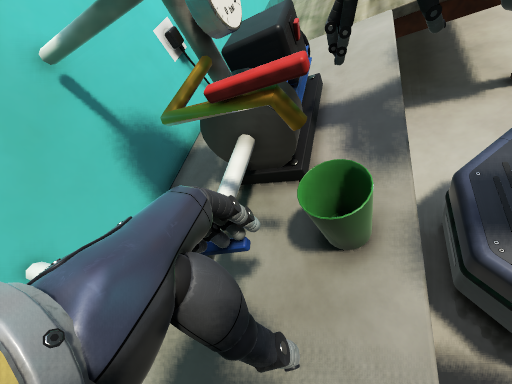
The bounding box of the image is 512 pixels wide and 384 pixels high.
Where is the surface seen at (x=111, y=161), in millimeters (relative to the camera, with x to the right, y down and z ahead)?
(-284, -60, 458)

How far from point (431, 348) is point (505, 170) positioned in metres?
0.50

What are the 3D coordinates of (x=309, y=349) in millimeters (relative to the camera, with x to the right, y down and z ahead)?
(59, 175, 258)

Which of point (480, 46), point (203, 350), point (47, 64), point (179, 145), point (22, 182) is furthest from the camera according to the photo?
point (480, 46)

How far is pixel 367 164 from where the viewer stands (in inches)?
14.27

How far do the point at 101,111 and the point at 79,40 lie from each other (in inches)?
6.01

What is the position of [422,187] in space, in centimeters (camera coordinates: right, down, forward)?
(57.5, -1.6, 80.5)

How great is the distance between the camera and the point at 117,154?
469 mm

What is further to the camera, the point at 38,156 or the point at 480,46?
the point at 480,46

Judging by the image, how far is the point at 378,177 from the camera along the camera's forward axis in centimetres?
34.2

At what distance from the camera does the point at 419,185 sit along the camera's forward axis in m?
0.81

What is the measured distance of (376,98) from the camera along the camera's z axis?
1.433 feet

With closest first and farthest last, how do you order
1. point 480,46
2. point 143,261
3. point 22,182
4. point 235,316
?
1. point 143,261
2. point 235,316
3. point 22,182
4. point 480,46

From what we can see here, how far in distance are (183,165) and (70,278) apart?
56.7 centimetres

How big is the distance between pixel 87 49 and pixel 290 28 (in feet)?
1.22

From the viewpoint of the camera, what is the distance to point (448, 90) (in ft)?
3.24

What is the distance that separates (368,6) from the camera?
32.83 inches

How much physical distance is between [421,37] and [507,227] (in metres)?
1.29

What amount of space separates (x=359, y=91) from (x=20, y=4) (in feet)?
1.91

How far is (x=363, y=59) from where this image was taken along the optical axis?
526mm

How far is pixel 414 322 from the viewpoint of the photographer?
233mm

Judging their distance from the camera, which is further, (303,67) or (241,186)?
(241,186)

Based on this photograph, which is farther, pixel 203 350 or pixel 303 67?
pixel 203 350
